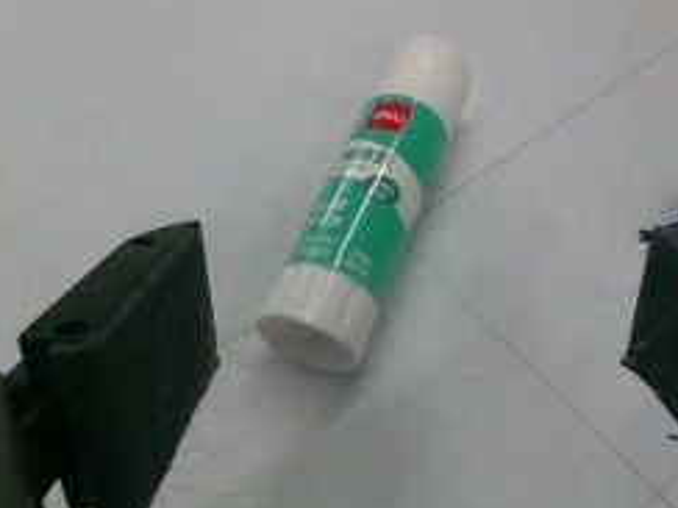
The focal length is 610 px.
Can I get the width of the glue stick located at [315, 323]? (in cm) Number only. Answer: 2.2
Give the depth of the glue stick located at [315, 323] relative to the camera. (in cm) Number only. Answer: 12.8
